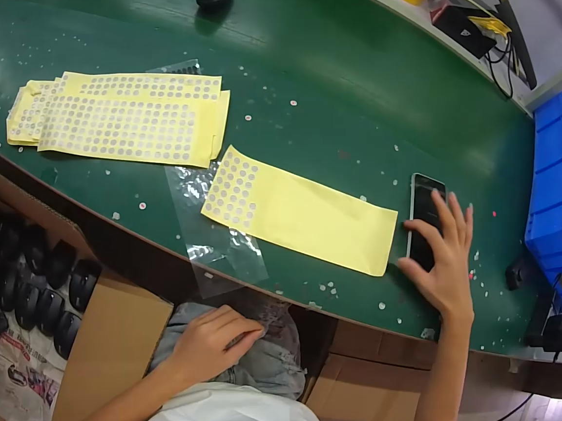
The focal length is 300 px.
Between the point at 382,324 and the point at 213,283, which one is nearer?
the point at 213,283

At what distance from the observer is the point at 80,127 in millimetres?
327

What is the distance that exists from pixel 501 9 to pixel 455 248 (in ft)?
2.477

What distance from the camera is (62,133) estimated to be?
30.9cm

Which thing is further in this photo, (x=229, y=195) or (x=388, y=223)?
(x=388, y=223)

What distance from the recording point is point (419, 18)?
0.621 meters

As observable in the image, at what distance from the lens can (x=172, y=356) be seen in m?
0.361

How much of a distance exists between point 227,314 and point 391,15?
0.773 metres

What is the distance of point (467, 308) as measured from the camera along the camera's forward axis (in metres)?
0.359

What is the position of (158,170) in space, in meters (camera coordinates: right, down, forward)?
(-0.153, -0.049, 0.349)

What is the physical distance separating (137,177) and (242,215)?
0.460 feet

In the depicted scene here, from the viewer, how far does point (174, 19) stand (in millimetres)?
425

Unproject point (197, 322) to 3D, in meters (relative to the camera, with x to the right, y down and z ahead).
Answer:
(-0.110, 0.151, 0.373)

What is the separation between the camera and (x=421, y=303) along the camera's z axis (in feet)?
1.309

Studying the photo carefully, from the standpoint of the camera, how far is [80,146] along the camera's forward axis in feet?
1.048

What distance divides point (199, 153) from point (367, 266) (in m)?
0.259

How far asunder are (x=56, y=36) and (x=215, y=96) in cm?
34.0

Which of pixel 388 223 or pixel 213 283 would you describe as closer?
pixel 213 283

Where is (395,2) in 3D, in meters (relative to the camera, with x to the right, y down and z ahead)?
(0.318, -0.550, 0.617)

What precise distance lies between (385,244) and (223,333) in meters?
0.243

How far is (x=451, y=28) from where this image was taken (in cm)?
59.9
